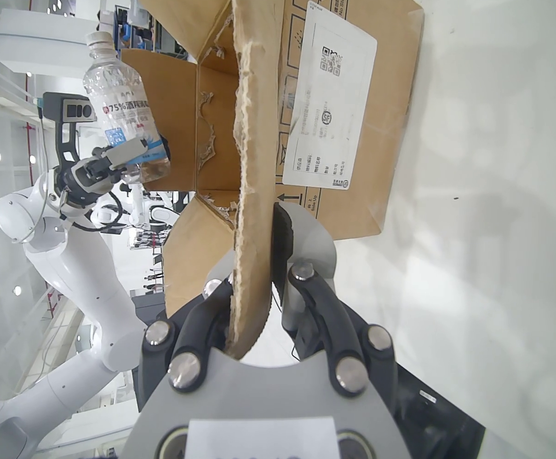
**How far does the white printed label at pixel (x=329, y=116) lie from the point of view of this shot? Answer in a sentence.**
It's 17.5 cm away.

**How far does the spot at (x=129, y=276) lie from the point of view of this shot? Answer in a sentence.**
It's 626.9 cm away.

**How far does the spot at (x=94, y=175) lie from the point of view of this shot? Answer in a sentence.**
It's 26.4 cm away.

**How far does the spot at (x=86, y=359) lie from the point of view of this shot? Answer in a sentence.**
It's 40.9 cm away.

